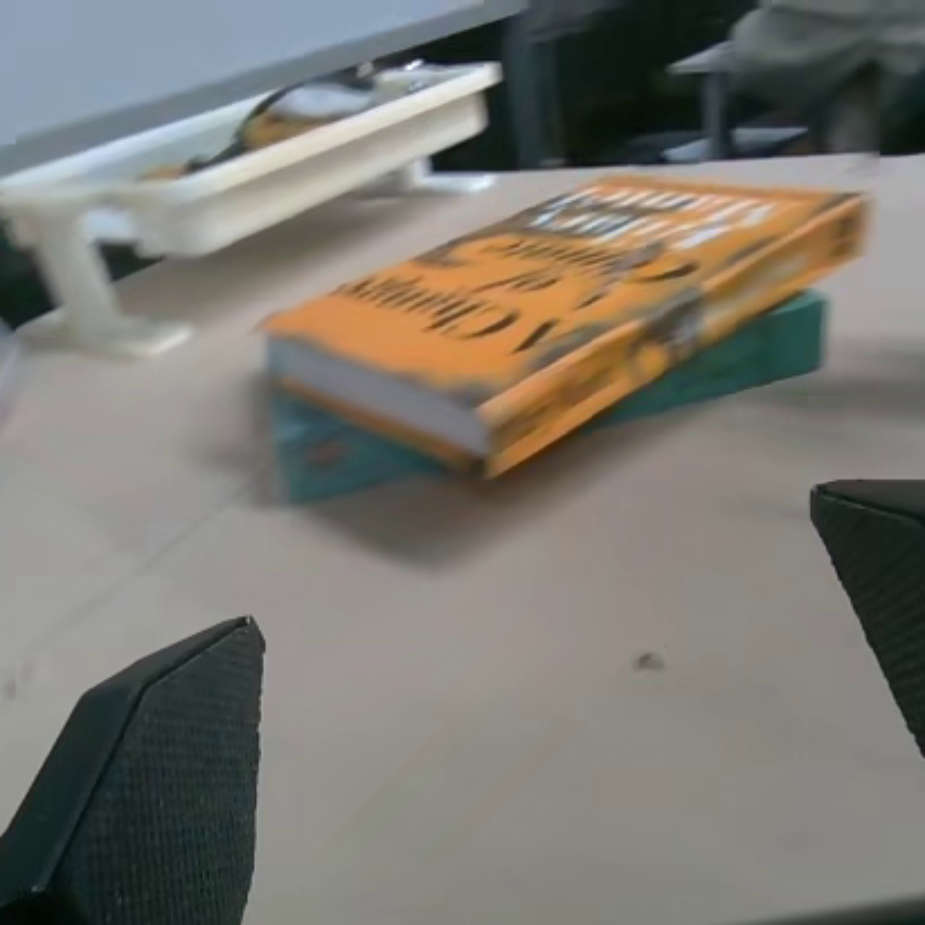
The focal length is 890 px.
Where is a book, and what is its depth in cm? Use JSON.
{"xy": [485, 347], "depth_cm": 32.1}
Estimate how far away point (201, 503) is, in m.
0.370
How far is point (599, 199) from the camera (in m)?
0.441
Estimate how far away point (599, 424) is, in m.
0.365
